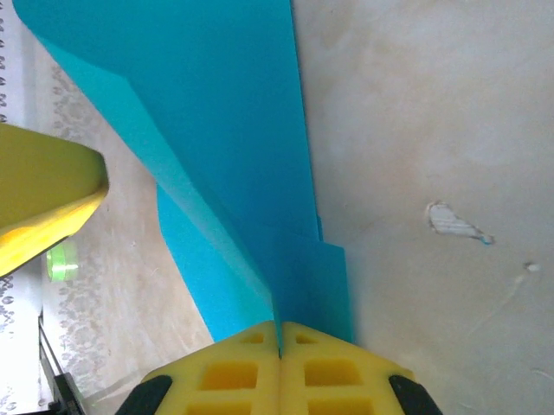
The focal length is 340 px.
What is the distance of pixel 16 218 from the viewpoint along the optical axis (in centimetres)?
8.8

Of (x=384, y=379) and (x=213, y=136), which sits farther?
(x=213, y=136)

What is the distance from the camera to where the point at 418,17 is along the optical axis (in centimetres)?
6.9

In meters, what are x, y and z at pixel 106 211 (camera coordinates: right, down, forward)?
(-0.123, 0.000, 0.245)

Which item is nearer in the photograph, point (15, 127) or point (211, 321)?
point (15, 127)

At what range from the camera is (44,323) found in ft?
1.755

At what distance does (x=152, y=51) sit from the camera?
88 mm

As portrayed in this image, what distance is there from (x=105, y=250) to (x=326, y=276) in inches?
8.61

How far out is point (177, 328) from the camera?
0.160m

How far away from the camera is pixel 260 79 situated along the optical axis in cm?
9.1

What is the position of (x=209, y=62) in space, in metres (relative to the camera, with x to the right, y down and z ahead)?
(-0.018, -0.040, 0.091)

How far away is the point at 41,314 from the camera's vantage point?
0.574 metres

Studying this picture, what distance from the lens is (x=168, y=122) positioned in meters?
0.089

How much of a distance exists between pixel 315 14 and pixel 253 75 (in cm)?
2.3

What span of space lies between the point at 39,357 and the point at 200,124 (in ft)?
2.263

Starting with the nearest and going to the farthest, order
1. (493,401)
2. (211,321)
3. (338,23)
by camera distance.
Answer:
(493,401) < (338,23) < (211,321)

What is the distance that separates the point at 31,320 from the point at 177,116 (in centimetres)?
66.0

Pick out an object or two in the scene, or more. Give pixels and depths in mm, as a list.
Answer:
- plane (234, 130): 91 mm
